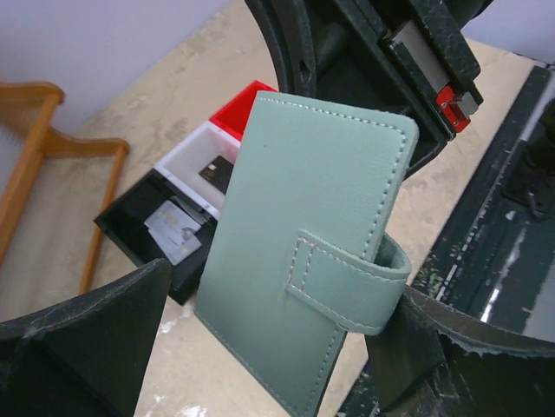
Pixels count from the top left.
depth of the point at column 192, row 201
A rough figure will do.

50 cm

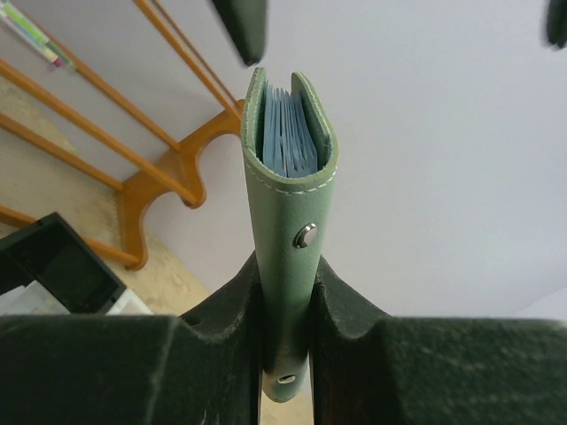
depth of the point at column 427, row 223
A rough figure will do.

73 cm

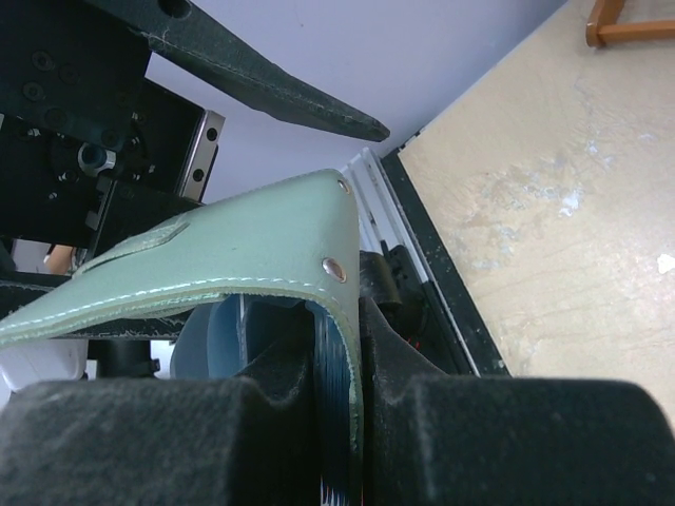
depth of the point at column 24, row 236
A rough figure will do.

15 cm

